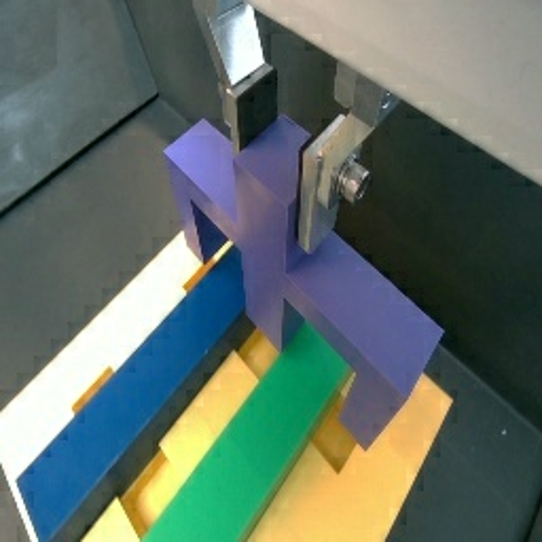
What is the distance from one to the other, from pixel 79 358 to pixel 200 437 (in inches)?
4.24

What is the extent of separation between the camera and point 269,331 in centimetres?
20.6

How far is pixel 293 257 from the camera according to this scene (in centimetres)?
15.2

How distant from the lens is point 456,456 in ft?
0.834

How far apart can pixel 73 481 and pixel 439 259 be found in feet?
0.927

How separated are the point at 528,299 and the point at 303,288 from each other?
18.6 cm

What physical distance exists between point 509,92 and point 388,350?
0.097 meters

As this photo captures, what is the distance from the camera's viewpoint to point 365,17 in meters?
0.068

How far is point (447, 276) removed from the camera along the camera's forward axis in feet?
0.883

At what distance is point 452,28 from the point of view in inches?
2.27

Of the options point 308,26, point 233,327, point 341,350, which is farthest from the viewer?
point 233,327

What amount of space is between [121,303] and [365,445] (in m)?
0.200

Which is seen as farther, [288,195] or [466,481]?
[466,481]

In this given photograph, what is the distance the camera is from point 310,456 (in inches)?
8.24

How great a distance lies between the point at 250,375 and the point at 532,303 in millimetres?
202

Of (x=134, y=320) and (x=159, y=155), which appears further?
(x=159, y=155)

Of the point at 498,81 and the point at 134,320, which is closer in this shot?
the point at 498,81

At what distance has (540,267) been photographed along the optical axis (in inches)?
8.57

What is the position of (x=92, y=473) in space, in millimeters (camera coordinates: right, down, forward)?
(-99, 87, 187)

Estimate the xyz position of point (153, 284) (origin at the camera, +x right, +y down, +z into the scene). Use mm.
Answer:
(-93, 9, 276)

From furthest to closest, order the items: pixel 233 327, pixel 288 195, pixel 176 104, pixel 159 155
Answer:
pixel 176 104 → pixel 159 155 → pixel 233 327 → pixel 288 195

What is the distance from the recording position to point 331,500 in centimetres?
19.8

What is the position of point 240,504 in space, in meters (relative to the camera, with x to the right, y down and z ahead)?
(-0.013, 0.093, 0.174)
